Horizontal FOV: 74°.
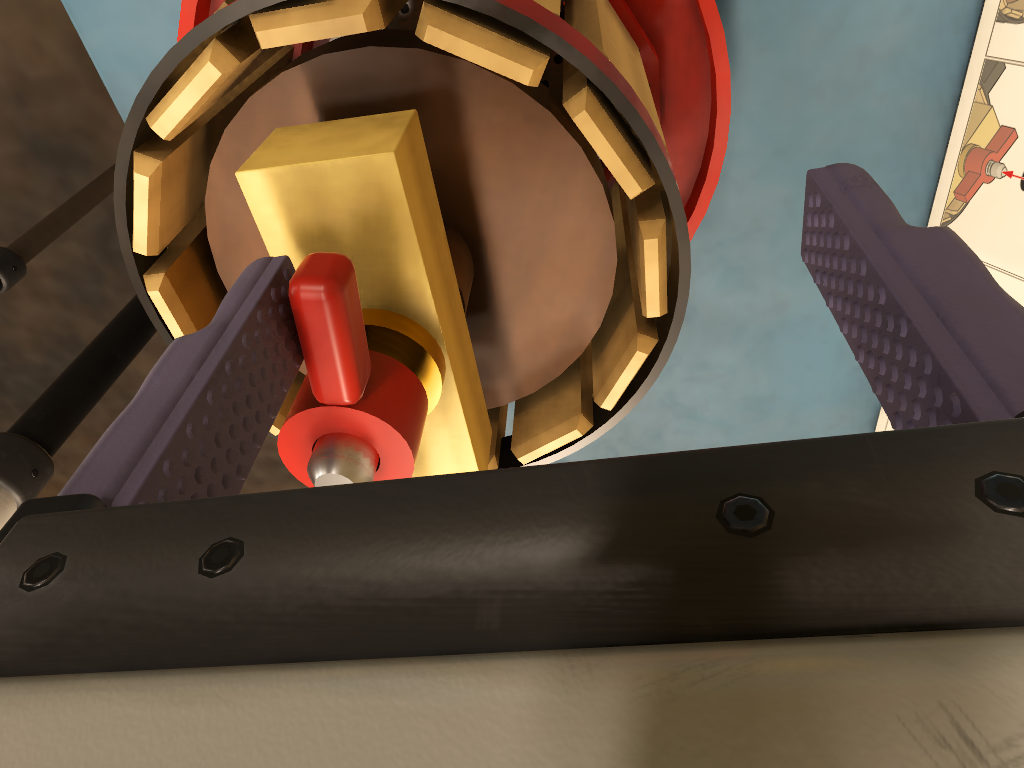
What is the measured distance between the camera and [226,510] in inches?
2.86

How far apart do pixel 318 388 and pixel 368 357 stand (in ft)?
0.047

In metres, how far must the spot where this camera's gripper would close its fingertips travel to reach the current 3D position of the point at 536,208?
0.078

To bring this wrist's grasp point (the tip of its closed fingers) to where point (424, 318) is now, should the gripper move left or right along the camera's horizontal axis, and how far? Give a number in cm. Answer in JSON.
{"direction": "left", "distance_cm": 3.0}

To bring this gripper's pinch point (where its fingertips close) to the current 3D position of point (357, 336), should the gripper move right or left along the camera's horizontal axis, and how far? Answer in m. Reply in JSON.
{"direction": "left", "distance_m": 0.040}

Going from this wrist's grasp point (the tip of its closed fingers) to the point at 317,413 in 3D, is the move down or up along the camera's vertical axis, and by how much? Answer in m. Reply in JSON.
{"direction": "down", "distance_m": 0.036}

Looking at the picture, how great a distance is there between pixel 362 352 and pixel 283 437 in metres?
0.031

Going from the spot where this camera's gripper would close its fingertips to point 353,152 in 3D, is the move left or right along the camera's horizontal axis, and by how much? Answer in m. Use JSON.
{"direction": "left", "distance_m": 0.043}

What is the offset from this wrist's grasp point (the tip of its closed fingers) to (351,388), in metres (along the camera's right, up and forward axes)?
(-0.042, -0.030, 0.005)

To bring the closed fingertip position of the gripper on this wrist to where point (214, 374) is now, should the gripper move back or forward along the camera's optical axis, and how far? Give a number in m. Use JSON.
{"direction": "back", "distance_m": 0.029}

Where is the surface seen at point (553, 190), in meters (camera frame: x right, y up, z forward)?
(0.013, 0.062, 0.218)

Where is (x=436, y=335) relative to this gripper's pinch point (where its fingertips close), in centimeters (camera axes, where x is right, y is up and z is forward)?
(-2.7, -1.5, 4.0)

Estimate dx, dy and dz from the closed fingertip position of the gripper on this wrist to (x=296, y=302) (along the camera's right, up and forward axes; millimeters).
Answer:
(-50, -12, -11)

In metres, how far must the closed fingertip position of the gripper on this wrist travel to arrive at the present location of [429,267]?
0.041

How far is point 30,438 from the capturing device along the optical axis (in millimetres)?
543

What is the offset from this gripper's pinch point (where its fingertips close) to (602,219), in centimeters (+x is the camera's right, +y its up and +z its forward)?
(2.4, 2.6, 7.3)

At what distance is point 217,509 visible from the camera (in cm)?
7.3

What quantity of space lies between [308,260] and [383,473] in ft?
0.188

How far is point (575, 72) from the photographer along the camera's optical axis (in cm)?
19.5

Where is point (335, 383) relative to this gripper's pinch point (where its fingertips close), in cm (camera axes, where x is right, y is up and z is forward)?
(-4.6, -2.9, 0.3)
